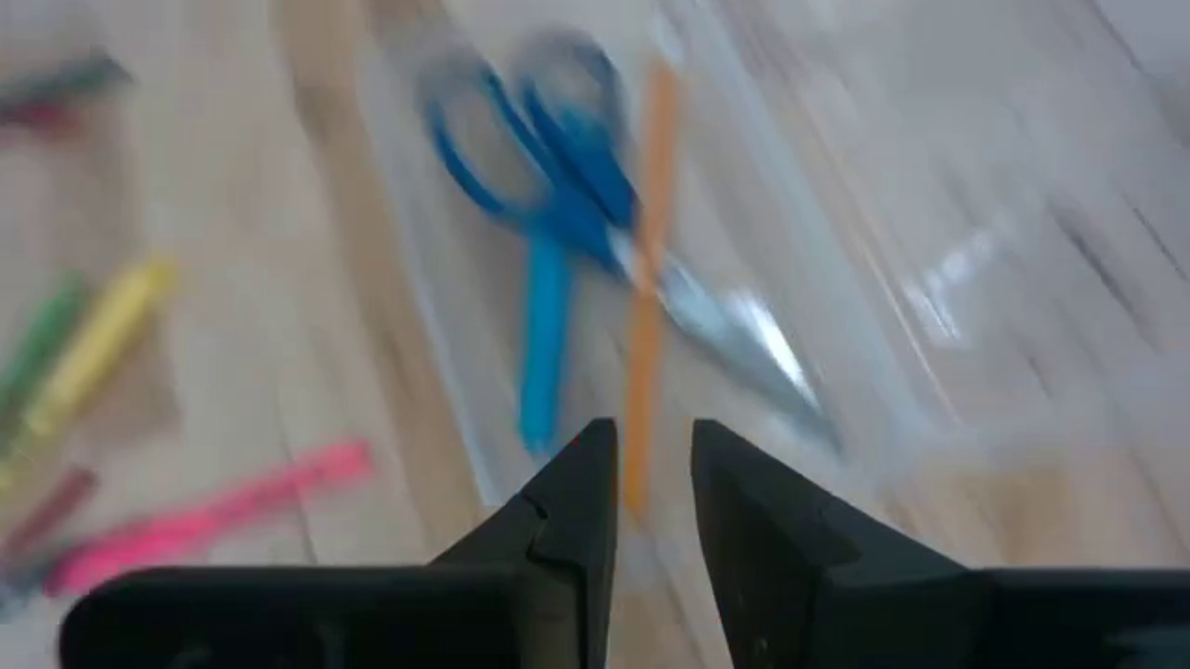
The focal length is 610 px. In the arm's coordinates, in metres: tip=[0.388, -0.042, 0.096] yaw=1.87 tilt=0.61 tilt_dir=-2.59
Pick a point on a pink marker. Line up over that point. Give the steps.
Pink marker: at (142, 545)
Where the gripper would land: (680, 462)
Gap right in the picture ≈ -0.208 m
Gap up in the picture ≈ -0.033 m
Picture right, in the arm's axes = (cos(yaw), sin(yaw)) = (cos(1.87), sin(1.87)) = (-0.295, 0.956)
Picture up, in the arm's axes = (-sin(yaw), cos(yaw)) = (-0.956, -0.295)
Move = gap right * picture right + gap up * picture up = -0.208 * (-0.295, 0.956) + (-0.033) * (-0.956, -0.295) = (0.093, -0.189) m
New position = tip + move = (0.388, -0.042) + (0.093, -0.189) = (0.481, -0.231) m
Length of the move = sqrt(0.093^2 + (-0.189)^2) = 0.211 m
Lined up before the move (within 0.02 m)? 0.211 >= 0.02, so no
